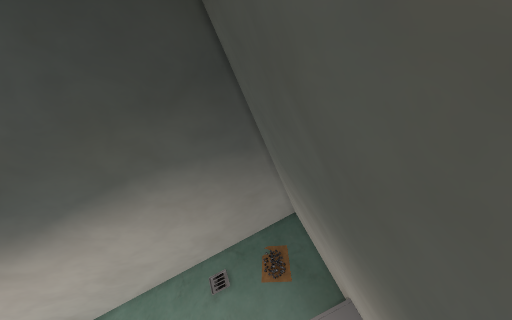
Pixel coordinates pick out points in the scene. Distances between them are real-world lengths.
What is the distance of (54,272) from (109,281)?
0.496 metres

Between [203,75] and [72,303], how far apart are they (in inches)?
101.64

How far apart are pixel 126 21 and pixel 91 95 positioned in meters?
0.389

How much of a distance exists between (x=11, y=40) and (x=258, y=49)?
3.373 ft

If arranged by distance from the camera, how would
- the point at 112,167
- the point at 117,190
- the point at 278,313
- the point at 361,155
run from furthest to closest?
1. the point at 278,313
2. the point at 117,190
3. the point at 112,167
4. the point at 361,155

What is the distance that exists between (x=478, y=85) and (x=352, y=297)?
1540 millimetres

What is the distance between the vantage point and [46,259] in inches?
67.18

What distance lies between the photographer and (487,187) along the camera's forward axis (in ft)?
0.478

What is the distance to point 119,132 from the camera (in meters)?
1.262

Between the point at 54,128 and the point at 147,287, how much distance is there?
6.969 feet

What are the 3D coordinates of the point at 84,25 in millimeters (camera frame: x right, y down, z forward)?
(-689, -540, 919)

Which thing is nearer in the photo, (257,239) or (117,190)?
(117,190)

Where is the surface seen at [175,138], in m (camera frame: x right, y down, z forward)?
(-0.497, -0.133, 1.412)

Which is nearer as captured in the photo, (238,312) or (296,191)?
(296,191)

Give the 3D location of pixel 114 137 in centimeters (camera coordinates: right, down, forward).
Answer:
(-78.5, -12.5, 127.0)

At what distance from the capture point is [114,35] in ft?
3.195

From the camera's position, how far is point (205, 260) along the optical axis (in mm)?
2591

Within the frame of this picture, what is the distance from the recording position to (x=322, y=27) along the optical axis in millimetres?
230

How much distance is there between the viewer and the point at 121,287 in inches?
92.45

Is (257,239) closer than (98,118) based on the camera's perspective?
No

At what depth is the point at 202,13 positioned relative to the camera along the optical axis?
1.033 metres

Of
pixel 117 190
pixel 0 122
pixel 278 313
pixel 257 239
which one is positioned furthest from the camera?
pixel 257 239

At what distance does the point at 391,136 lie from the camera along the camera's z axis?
0.699 feet
